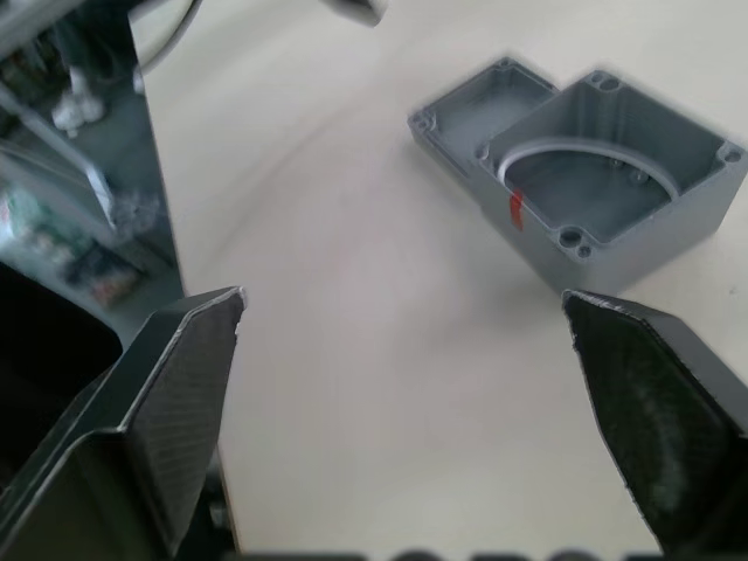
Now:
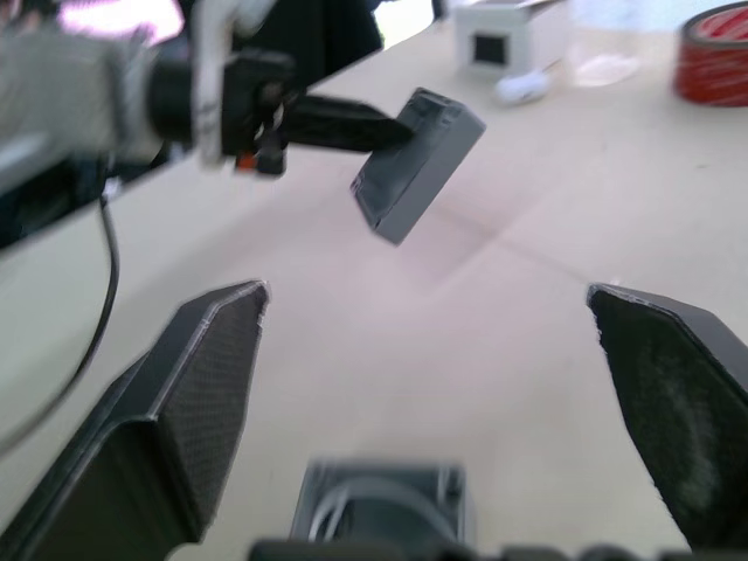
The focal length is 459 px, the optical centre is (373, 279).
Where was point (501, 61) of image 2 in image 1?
out of view
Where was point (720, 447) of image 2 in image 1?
on the gripper
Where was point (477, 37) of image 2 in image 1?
out of view
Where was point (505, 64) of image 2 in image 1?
out of view
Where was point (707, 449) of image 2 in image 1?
on the gripper
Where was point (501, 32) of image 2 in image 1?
out of view
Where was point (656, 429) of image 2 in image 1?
on the gripper
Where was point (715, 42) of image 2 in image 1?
out of view
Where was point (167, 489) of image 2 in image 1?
on the gripper
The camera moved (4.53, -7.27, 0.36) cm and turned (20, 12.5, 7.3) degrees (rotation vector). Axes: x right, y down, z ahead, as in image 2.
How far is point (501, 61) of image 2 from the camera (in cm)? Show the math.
Same point in image 1: out of view, so can't triangulate
Depth by eye ≈ 55.5 cm
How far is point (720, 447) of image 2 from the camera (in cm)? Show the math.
Same point in image 1: it moves with the camera, so can't triangulate
Depth by eye ≈ 6.3 cm
